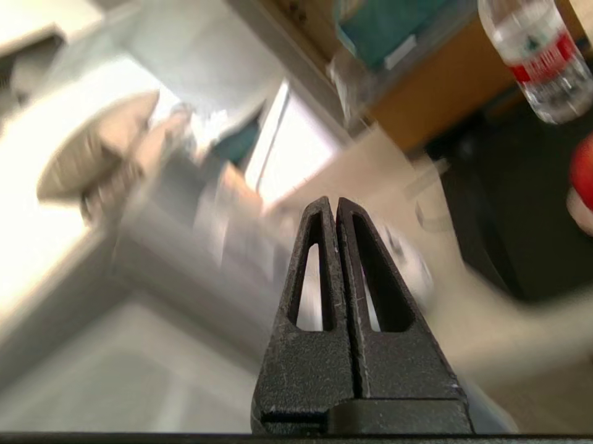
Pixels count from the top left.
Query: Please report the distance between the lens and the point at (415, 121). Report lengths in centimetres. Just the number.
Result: 63.0
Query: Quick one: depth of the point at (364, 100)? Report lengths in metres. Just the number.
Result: 0.619
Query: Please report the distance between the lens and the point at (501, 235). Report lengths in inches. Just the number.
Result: 17.6
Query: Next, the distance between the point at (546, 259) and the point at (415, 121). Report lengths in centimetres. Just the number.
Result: 31.8
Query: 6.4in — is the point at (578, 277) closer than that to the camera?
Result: No.
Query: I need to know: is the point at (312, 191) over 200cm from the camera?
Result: No.
